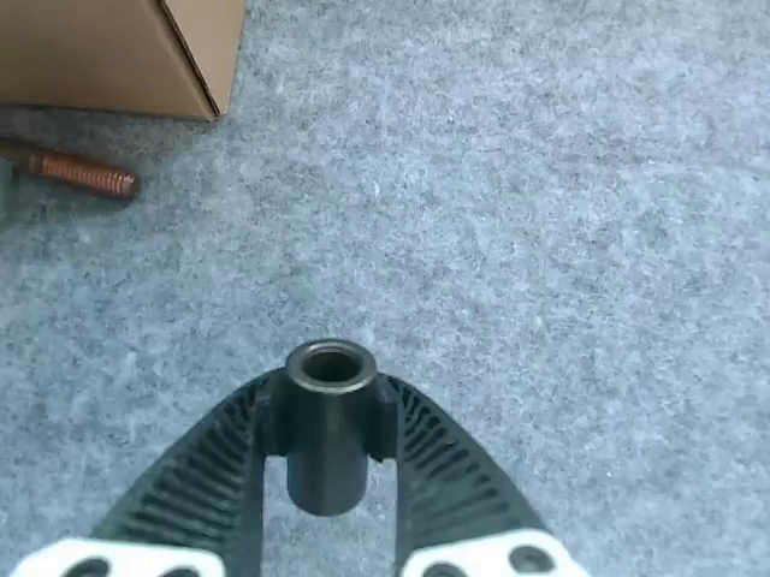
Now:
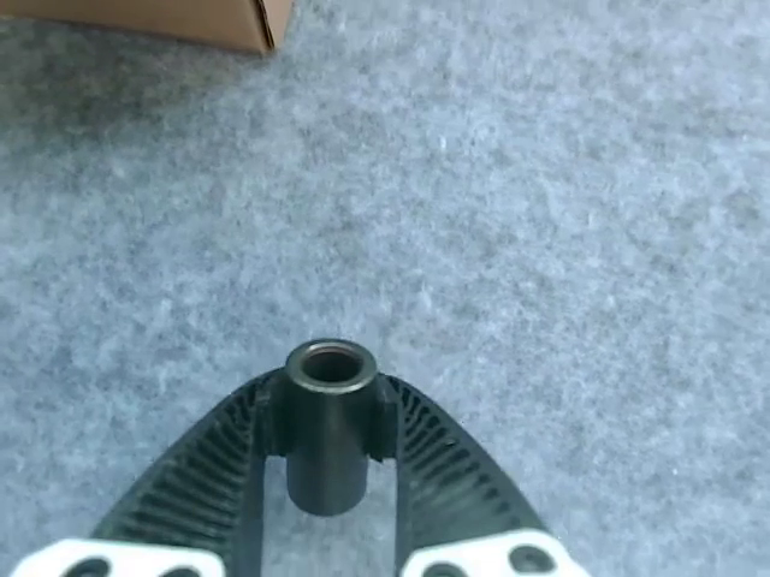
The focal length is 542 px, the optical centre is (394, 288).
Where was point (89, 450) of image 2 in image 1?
[67, 499]
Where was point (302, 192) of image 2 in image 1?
[252, 244]
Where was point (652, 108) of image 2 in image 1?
[564, 143]
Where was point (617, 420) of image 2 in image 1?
[553, 430]
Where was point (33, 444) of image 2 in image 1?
[14, 498]
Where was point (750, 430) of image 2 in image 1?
[674, 431]
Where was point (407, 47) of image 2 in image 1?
[340, 103]
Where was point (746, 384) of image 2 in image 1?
[668, 388]
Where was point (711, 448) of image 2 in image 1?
[640, 450]
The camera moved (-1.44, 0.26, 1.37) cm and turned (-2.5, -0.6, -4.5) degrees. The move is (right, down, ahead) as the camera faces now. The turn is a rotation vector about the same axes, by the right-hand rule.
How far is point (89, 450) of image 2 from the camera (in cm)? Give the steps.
In image 1: (67, 499)
Lens distortion: small
Without the rotation = (67, 499) rotated by (2.5, 0.6, 4.5) degrees = (65, 446)
Parallax in x = 65 - 89 = -24 px
Pixels from centre = 65 - 394 = -329 px
Depth = (focal length * move right - pixels from centre * move ahead) / parallax = (542 * (-1.44) - (-329) * 1.37) / (-24) = (-780.48 - (-450.73)) / (-24) = -329.75 / (-24) = 13.7 cm
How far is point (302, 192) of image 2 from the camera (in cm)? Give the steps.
In image 1: (252, 244)
Lens distortion: small
Without the rotation = (252, 244) rotated by (2.5, 0.6, 4.5) degrees = (262, 209)
Parallax in x = 262 - 302 = -40 px
Pixels from centre = 262 - 394 = -132 px
Depth = (focal length * move right - pixels from centre * move ahead) / parallax = (542 * (-1.44) - (-132) * 1.37) / (-40) = (-780.48 - (-180.84)) / (-40) = -599.64 / (-40) = 15.0 cm
